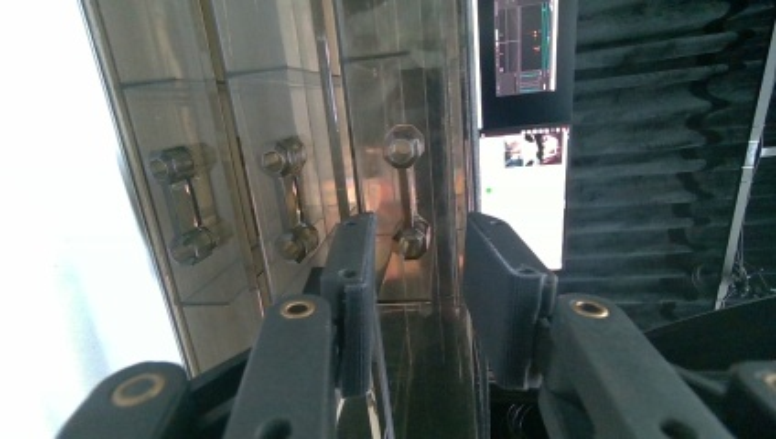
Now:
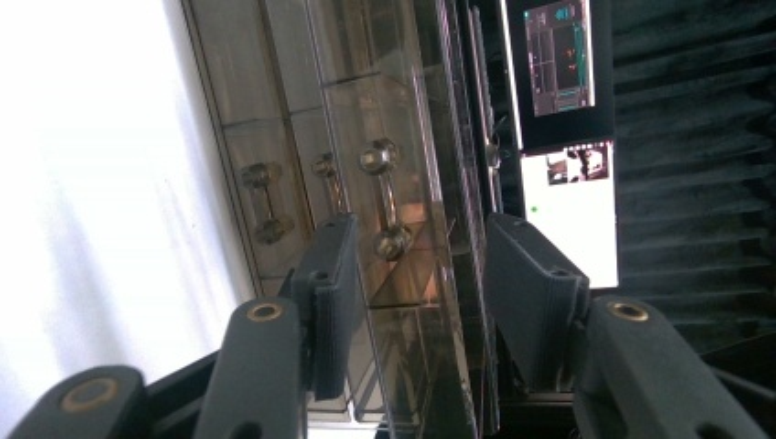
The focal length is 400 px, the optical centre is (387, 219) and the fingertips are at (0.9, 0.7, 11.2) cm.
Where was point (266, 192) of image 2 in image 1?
[190, 189]
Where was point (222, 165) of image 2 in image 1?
[123, 146]
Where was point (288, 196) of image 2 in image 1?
[223, 194]
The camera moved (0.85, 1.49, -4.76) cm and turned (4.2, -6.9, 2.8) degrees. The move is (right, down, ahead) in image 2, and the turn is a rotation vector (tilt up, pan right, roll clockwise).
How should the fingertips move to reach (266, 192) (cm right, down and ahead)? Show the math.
Match in image 1: (190, 189)
Lens distortion: small
Without the rotation = (190, 189) rotated by (-4.2, 6.9, -2.8) degrees = (247, 227)
Shift in y = 227 - 192 = 35 px
Pixels from centre = 227 - 219 = 8 px
Depth = (focal length * move down - pixels from centre * move ahead) / shift = (400 * 1.49 - 8 * (-4.76)) / 35 = (596 - (-38.08)) / 35 = 634.08 / 35 = 18.1 cm
Right of the camera = (x - centre x) * depth / focal length = (266 - 387) * 18.1 / 400 = -5.5 cm
Down from the camera = (y - centre y) * depth / focal length = (192 - 219) * 18.1 / 400 = -1.2 cm
From the fingertips = (right, down, depth) - fingertips = (-5.5, -1.2, 18.1) - (0.9, 0.7, 11.2) = (-6.4, -1.9, 6.9) cm
Is that point where the fingertips would close? no
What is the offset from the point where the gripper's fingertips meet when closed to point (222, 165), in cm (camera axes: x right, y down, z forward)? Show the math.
Match in image 1: (123, 146)
Lens distortion: small
Without the rotation = (123, 146) rotated by (-4.2, 6.9, -2.8) degrees = (187, 191)
Shift in x = 187 - 222 = -35 px
Pixels from centre = 187 - 387 = -200 px
Depth = (focal length * move right - pixels from centre * move ahead) / shift = (400 * 0.85 - (-200) * (-4.76)) / (-35) = (340 - 952) / (-35) = -612 / (-35) = 17.5 cm
Right of the camera = (x - centre x) * depth / focal length = (222 - 387) * 17.5 / 400 = -7.2 cm
Down from the camera = (y - centre y) * depth / focal length = (165 - 219) * 17.5 / 400 = -2.4 cm
From the fingertips = (right, down, depth) - fingertips = (-7.2, -2.4, 17.5) - (0.9, 0.7, 11.2) = (-8.1, -3.1, 6.3) cm
Is that point where the fingertips would close? no
